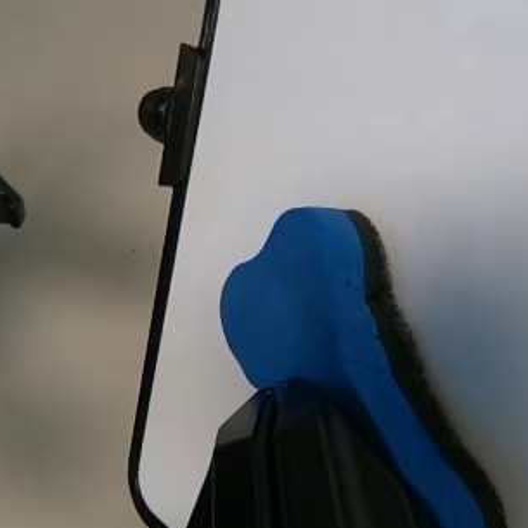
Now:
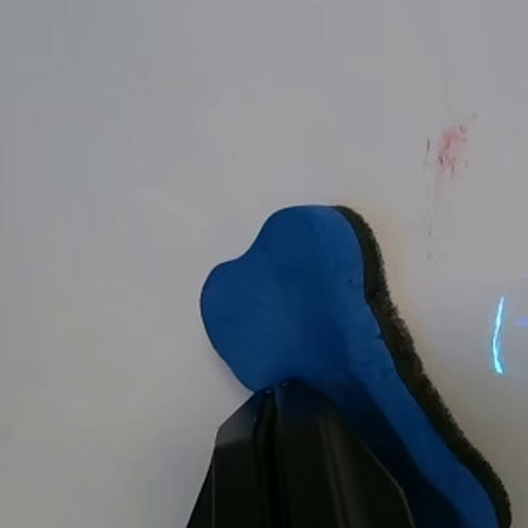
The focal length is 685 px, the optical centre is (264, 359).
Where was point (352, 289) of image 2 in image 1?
moved
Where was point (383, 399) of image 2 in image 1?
moved
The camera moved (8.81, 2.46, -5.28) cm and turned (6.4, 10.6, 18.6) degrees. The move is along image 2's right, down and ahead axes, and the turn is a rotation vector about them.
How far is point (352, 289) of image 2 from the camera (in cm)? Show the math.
Match in image 1: it moved, so can't triangulate
Estimated depth ≈ 11.8 cm
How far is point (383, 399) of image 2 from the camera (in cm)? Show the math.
Match in image 1: it moved, so can't triangulate
Estimated depth ≈ 11.6 cm
